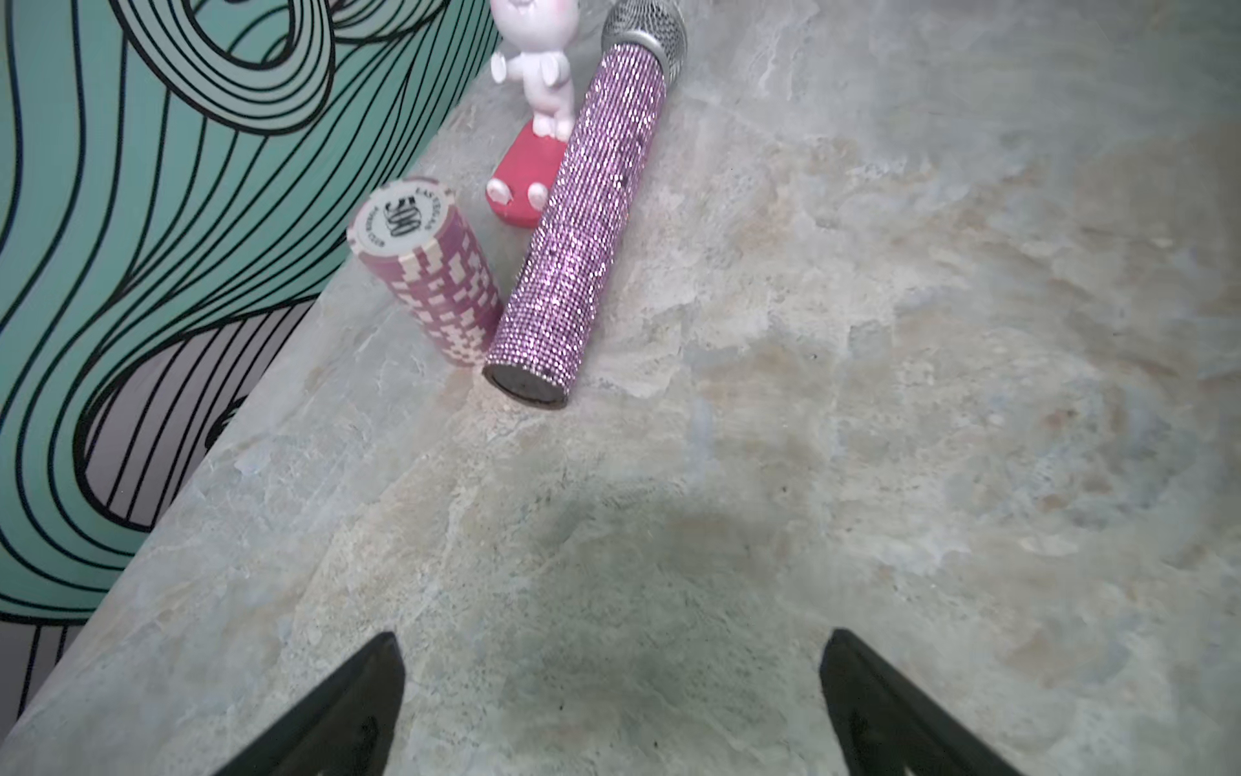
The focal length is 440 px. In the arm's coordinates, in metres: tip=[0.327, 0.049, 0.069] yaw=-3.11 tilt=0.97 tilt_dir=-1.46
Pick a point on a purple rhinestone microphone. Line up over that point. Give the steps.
Purple rhinestone microphone: pixel (536, 351)
Going straight down, the gripper lands at: (633, 644)
Gap right in the picture ≈ -0.033 m
Gap up in the picture ≈ 0.094 m
Picture right, in the arm's axes = (cos(yaw), sin(yaw)) = (cos(-3.11), sin(-3.11)) = (-1.000, -0.032)
Picture up, in the arm's axes = (-sin(yaw), cos(yaw)) = (0.032, -1.000)
Move = gap right * picture right + gap up * picture up = -0.033 * (-1.000, -0.032) + 0.094 * (0.032, -1.000) = (0.036, -0.093) m
New position = tip + move = (0.327, 0.049) + (0.036, -0.093) = (0.363, -0.044) m
Length of the move = sqrt(0.036^2 + (-0.093)^2) = 0.100 m
Lined up before the move (within 0.02 m)? 0.100 >= 0.02, so no
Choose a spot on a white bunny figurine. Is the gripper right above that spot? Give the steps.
White bunny figurine: pixel (536, 25)
Going straight down, the gripper lands at: (633, 644)
Gap right in the picture ≈ -0.037 m
Gap up in the picture ≈ 0.254 m
Picture right, in the arm's axes = (cos(yaw), sin(yaw)) = (cos(-3.11), sin(-3.11)) = (-1.000, -0.032)
Picture up, in the arm's axes = (-sin(yaw), cos(yaw)) = (0.032, -1.000)
Move = gap right * picture right + gap up * picture up = -0.037 * (-1.000, -0.032) + 0.254 * (0.032, -1.000) = (0.045, -0.253) m
New position = tip + move = (0.327, 0.049) + (0.045, -0.253) = (0.372, -0.204) m
Length of the move = sqrt(0.045^2 + (-0.253)^2) = 0.257 m
Lined up (within 0.02 m)? 0.257 >= 0.02, so no
